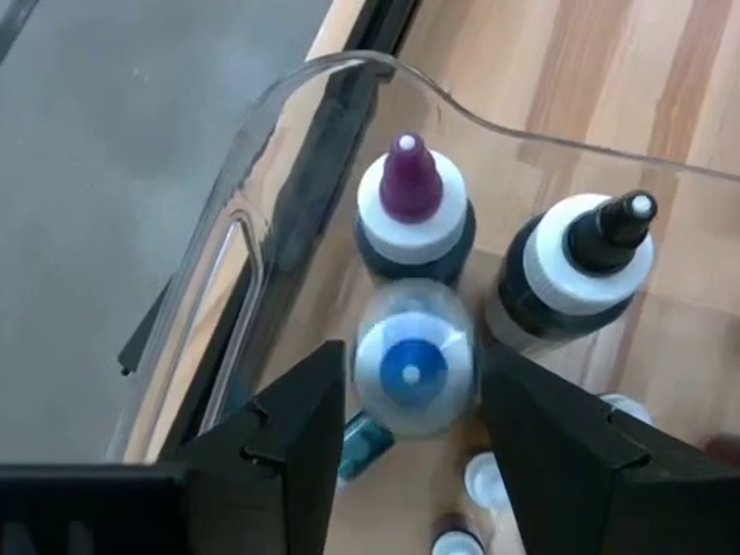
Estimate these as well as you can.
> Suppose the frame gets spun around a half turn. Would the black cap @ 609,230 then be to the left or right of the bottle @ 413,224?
left
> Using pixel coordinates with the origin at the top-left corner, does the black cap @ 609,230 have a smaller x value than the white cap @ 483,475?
no
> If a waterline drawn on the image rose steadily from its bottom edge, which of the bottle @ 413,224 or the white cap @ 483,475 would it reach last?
the bottle
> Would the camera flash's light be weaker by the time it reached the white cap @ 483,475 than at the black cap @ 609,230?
yes
